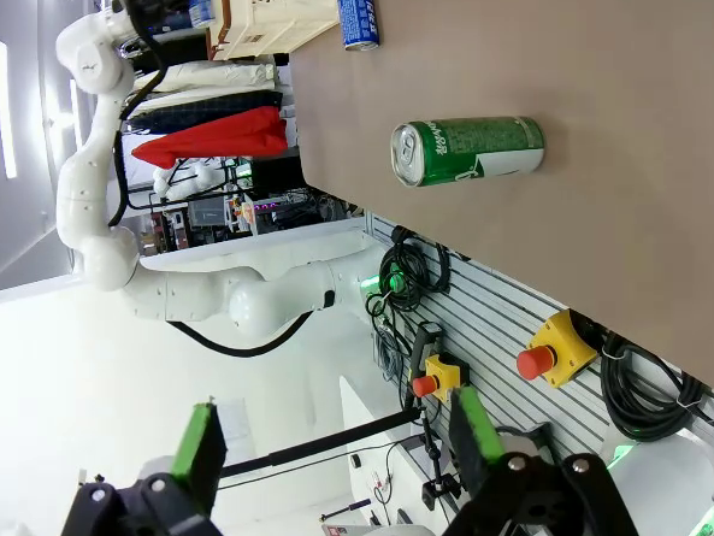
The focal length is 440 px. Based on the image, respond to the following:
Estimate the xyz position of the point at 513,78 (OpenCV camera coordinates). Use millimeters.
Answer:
(150, -180, 367)

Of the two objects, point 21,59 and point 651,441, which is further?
point 21,59

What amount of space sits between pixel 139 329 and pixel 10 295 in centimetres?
71.9

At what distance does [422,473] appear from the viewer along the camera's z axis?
88.2 cm

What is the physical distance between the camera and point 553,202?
14.30 inches

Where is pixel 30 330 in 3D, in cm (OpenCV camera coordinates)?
(-152.1, 29.1, 159.9)

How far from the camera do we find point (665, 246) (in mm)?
260

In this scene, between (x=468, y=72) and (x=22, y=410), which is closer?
(x=468, y=72)

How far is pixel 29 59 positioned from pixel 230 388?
3.72m

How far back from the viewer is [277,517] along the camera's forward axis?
2.26 metres

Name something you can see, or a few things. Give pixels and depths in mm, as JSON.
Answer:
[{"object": "green can", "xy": [466, 151], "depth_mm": 325}, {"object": "crate", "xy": [275, 10], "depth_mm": 613}]

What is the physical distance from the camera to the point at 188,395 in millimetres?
1942

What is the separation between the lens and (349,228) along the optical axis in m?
2.37

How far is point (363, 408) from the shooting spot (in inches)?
47.02

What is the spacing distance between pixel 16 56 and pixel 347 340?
3716 millimetres

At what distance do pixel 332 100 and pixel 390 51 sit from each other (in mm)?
260

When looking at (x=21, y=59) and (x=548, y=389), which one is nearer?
(x=548, y=389)

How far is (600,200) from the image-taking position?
0.31 meters
